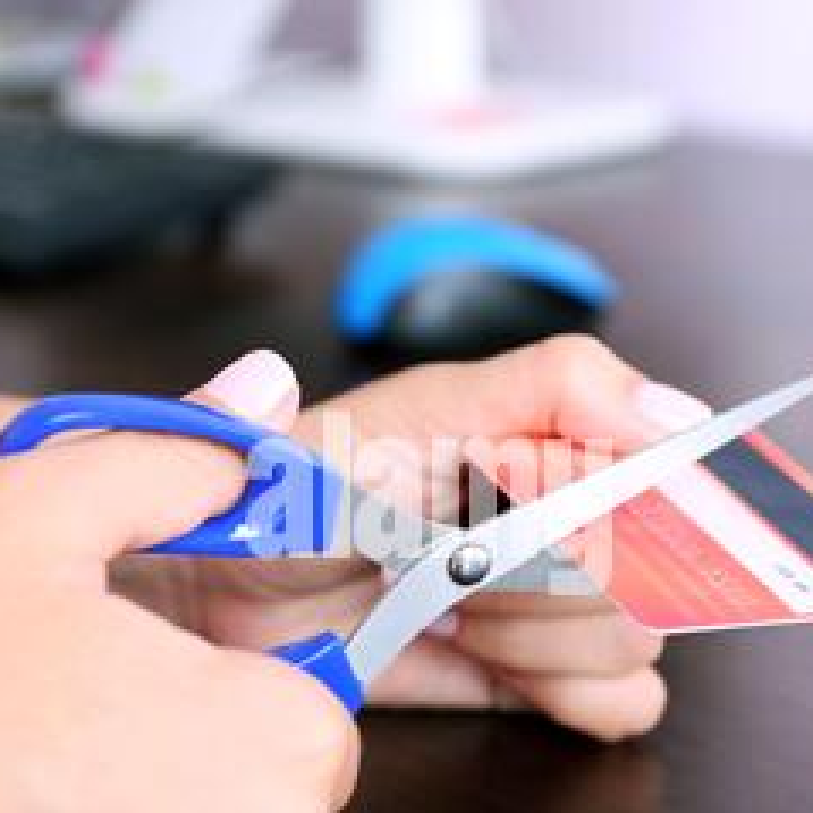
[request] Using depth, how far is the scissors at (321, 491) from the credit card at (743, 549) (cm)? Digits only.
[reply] 8.4
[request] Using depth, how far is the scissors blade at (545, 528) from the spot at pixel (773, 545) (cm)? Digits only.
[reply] 4.5
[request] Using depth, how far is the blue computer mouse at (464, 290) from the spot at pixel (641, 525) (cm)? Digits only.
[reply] 22.8
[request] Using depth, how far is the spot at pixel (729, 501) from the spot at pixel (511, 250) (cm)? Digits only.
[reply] 21.7
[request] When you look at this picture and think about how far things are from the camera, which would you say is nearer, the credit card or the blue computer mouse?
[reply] credit card
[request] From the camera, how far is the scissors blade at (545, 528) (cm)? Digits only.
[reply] 56.2
